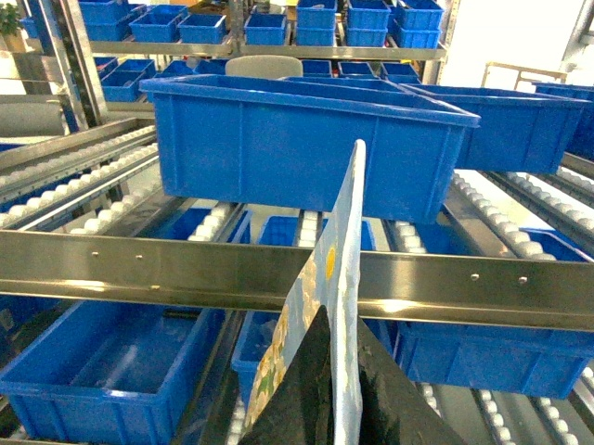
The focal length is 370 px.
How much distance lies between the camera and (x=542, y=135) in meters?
0.827

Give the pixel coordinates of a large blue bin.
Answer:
(306,139)

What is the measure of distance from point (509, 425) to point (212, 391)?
72.6 centimetres

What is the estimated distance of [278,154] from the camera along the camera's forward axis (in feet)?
1.772

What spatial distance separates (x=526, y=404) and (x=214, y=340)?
0.847 m

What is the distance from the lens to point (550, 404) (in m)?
0.930

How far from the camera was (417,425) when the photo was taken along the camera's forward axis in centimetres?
6.2

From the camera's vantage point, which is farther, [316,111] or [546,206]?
[546,206]

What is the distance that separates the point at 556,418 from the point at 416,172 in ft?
2.546

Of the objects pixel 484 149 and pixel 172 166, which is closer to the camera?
pixel 172 166

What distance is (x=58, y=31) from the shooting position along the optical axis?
100.8 centimetres

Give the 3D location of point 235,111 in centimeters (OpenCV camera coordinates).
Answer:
(-9.5, -16.8, 51.6)

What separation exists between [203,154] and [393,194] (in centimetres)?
29.0

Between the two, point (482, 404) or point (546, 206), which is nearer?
point (546, 206)

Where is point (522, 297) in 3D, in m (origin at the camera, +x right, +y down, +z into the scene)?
(0.274, 0.081, 0.466)

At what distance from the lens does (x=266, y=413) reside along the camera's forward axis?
0.063 metres

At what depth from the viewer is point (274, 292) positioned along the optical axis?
0.479 metres

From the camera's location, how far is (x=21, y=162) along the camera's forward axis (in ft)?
2.840
